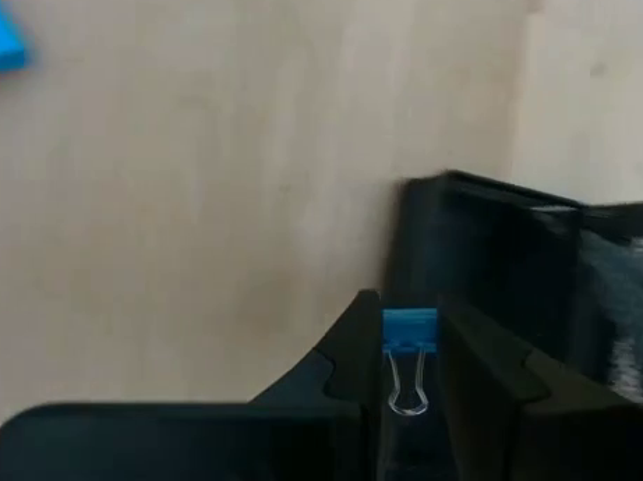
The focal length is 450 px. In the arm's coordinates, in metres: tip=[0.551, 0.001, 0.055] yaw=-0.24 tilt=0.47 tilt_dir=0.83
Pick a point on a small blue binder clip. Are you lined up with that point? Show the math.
Small blue binder clip: pixel (409, 322)
Where the gripper would land: (404, 309)
Gap right in the picture ≈ -0.003 m
Gap up in the picture ≈ -0.002 m
Picture right, in the arm's axes = (cos(yaw), sin(yaw)) = (cos(-0.24), sin(-0.24)) = (0.971, -0.238)
Picture up, in the arm's axes = (-sin(yaw), cos(yaw)) = (0.238, 0.971)
Move = gap right × picture right + gap up × picture up = -0.003 × (0.971, -0.238) + (-0.002) × (0.238, 0.971) = (-0.003, -0.001) m
Target = tip + move = (0.551, 0.001) + (-0.003, -0.001) = (0.548, 0.000) m
Length of the move = √((-0.003)² + (-0.001)²) = 0.003 m
Lined up (within 0.02 m)? 0.003 < 0.02, so yes
